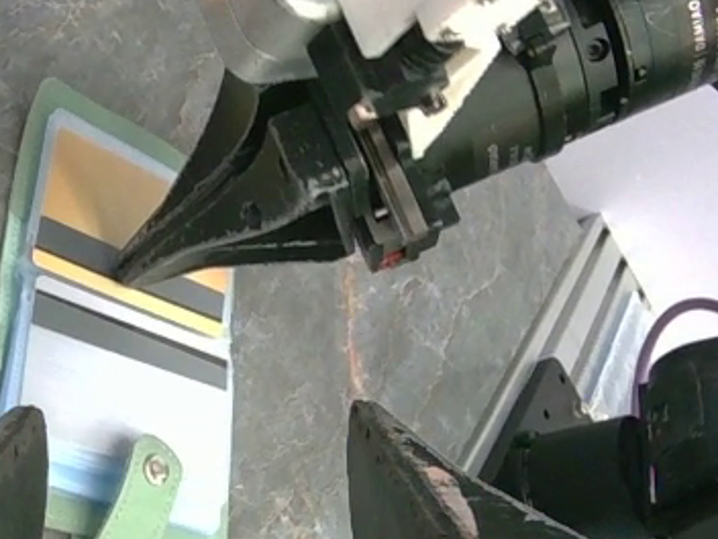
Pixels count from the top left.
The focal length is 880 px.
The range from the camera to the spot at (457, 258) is 53 centimeters.
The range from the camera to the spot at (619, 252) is 75 centimeters.
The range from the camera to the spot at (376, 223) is 26 centimeters.
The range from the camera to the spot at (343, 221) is 25 centimeters.
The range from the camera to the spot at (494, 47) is 17 centimeters.
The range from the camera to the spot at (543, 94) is 24 centimeters.
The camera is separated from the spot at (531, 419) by 52 centimeters.
